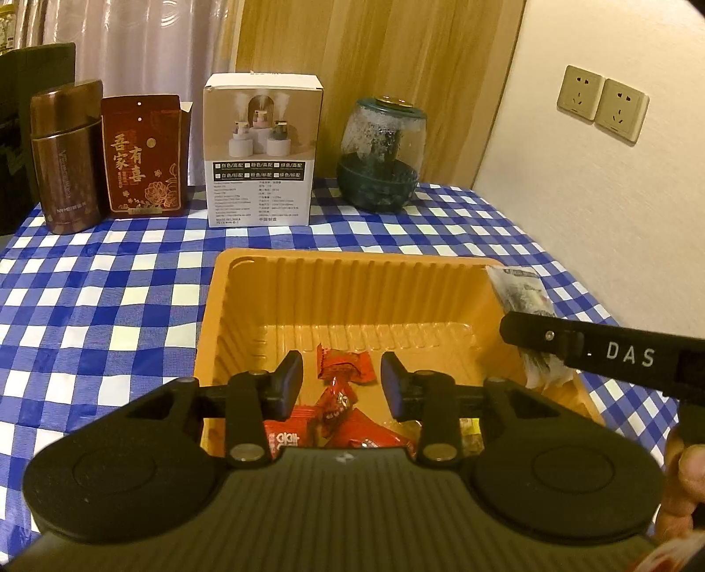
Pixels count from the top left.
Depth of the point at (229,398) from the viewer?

0.082 meters

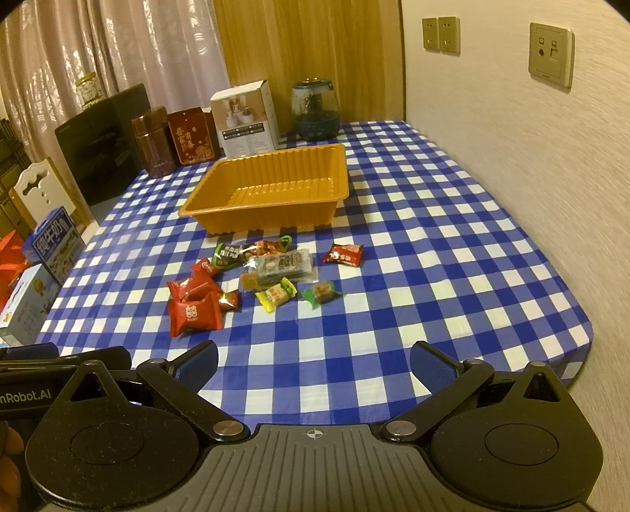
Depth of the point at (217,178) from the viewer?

0.555 meters

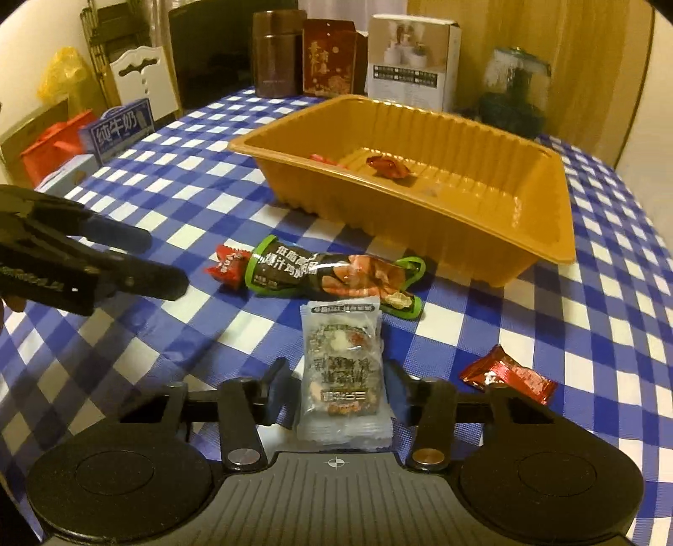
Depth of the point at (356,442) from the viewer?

0.122 meters

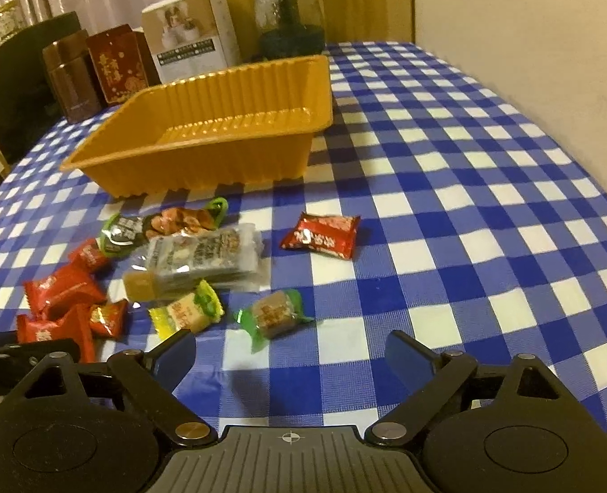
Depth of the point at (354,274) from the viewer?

0.216 meters

